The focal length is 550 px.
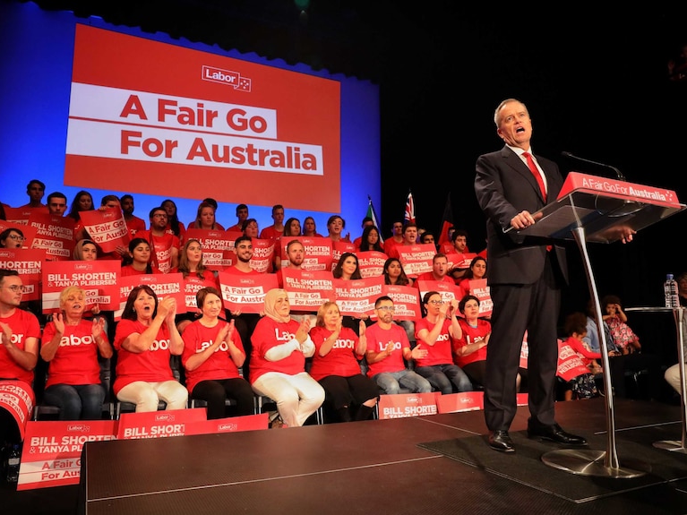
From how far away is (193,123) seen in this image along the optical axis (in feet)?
22.3

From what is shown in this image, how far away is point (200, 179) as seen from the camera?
6.82 metres

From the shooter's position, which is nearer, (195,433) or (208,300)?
(195,433)

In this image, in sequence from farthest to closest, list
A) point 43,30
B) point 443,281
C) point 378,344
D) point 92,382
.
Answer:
1. point 43,30
2. point 443,281
3. point 378,344
4. point 92,382

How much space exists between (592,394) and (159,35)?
649cm

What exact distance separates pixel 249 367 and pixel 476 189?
8.08 ft

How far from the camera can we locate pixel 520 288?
212 centimetres

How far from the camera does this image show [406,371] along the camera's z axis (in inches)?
171

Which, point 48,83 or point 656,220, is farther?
point 48,83

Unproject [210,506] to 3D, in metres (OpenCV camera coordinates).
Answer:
(-0.37, 0.69, 1.51)

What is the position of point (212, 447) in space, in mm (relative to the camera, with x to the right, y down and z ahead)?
(-540, 784, 2266)

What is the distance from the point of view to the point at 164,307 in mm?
3589

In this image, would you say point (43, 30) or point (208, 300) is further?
point (43, 30)

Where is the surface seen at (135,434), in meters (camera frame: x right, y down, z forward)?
(-1.13, 0.96, 2.98)

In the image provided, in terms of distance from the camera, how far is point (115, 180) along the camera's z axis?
642 centimetres

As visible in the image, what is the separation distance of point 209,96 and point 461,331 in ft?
14.4

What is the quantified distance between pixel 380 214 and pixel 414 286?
125 inches

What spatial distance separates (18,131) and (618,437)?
6988mm

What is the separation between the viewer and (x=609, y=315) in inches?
225

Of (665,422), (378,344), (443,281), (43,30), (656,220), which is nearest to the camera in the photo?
(656,220)

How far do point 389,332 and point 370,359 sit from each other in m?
0.30

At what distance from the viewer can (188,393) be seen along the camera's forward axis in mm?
3628

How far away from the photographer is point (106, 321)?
3825 millimetres
